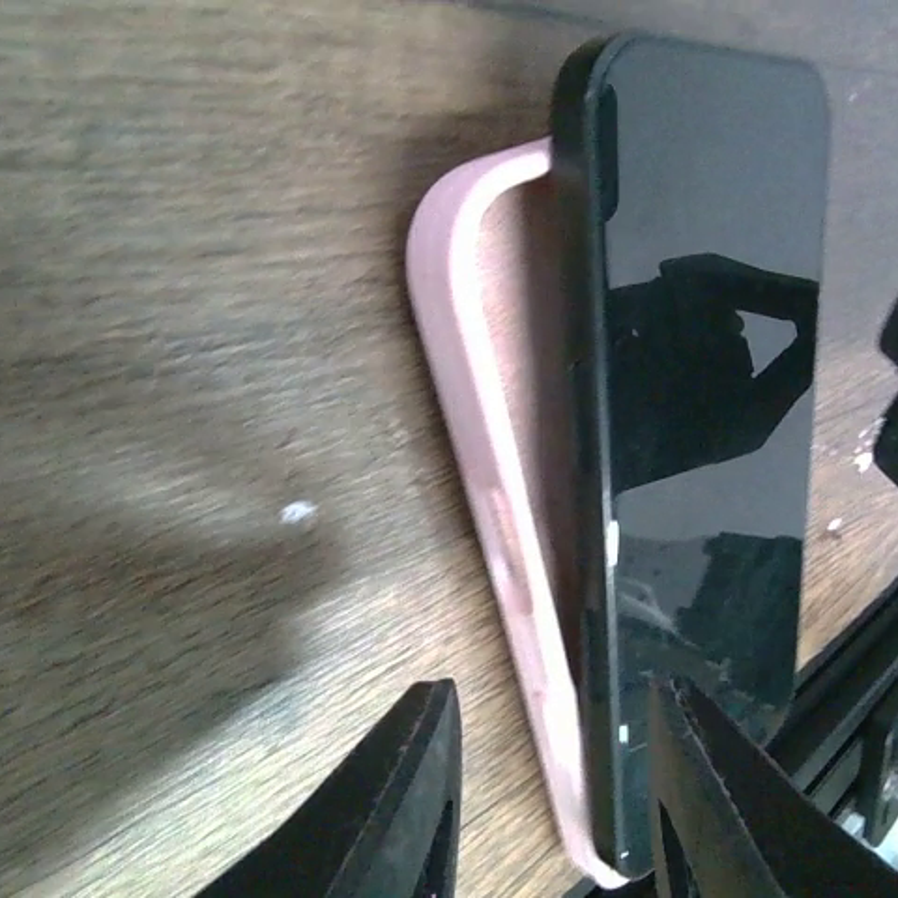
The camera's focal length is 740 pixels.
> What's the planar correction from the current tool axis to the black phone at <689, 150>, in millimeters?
Right: 20 millimeters, up: 67 millimeters
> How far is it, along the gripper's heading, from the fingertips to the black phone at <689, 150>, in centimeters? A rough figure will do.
5 centimeters
